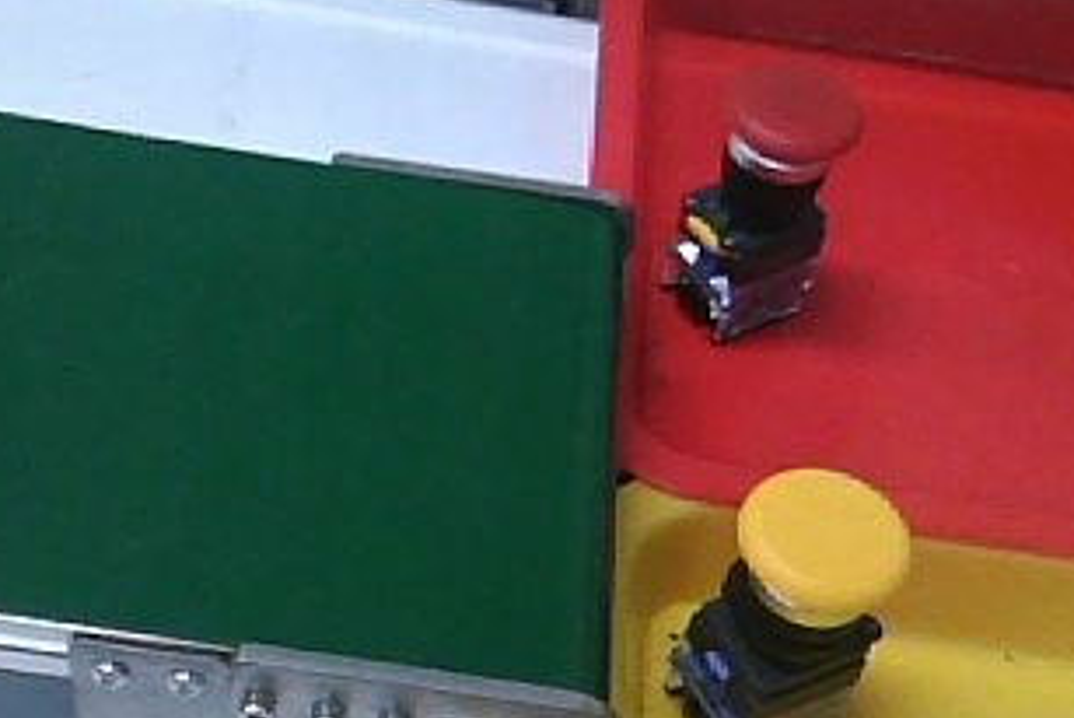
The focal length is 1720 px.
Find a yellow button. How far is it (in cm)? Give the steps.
Position in the image: (820, 534)
Edges: (739, 548), (907, 548)
Apparent size = 907 - 739 = 168 px
Actual size ≈ 3.6 cm
Depth = focal length × actual size / apparent size = 1720 × 3.6 / 168 = 36.9 cm
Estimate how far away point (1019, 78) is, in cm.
60.4
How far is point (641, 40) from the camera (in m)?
0.559
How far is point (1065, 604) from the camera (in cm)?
44.1
